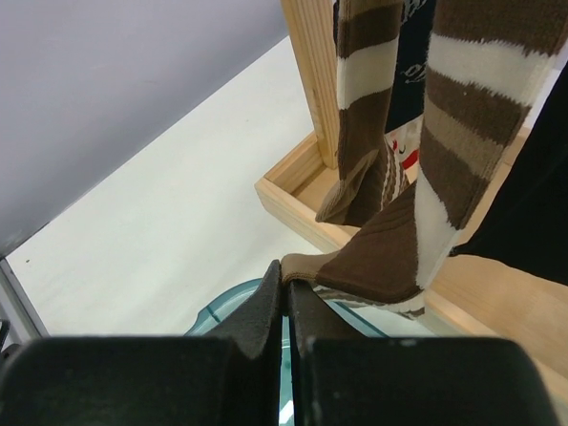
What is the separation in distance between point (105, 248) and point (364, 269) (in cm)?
46.1

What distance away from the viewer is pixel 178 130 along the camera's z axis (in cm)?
61.2

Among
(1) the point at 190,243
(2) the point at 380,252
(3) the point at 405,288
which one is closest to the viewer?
(3) the point at 405,288

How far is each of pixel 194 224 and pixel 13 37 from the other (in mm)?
331

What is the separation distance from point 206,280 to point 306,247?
4.89 inches

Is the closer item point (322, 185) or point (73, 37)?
point (322, 185)

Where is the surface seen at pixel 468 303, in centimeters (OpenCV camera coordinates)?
(17.9, 8.8, 35.6)

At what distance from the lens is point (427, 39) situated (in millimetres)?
227

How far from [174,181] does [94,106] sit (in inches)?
7.42

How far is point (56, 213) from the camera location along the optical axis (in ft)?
2.051

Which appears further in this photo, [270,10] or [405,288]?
[270,10]

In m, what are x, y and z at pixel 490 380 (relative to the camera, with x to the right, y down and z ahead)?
(0.017, 0.014, 0.031)

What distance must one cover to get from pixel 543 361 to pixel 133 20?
0.671 metres

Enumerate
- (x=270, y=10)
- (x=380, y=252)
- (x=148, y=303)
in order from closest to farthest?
(x=380, y=252)
(x=148, y=303)
(x=270, y=10)

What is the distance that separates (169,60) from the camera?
641 mm

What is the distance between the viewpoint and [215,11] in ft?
2.154

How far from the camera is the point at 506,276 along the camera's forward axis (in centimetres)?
36.2

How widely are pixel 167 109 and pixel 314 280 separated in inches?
25.07

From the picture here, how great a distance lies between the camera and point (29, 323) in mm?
459

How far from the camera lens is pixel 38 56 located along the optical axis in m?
0.509

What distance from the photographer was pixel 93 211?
54.7 cm

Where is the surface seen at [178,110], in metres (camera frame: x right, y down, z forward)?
(-0.197, -0.191, 0.699)

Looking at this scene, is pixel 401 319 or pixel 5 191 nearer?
pixel 401 319
